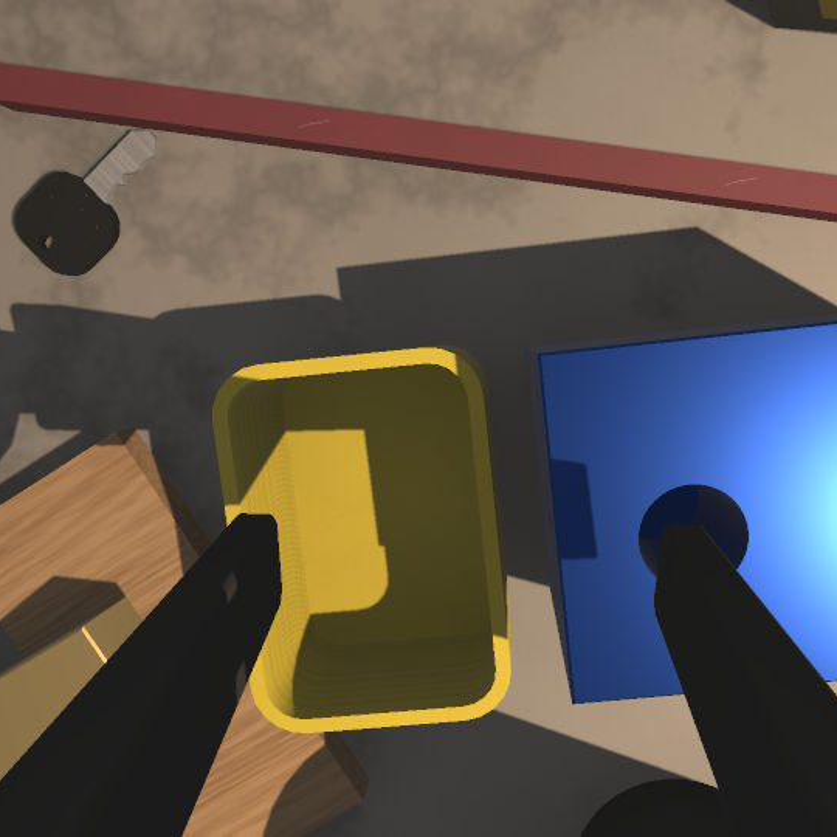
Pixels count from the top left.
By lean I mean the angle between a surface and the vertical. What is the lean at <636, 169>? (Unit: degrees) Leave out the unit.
90

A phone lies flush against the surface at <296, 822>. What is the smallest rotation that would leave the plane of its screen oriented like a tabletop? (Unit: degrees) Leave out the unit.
0

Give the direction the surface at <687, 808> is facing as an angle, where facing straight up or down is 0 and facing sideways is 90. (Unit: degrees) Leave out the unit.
83

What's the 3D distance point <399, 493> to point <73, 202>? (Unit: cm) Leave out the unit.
10.5

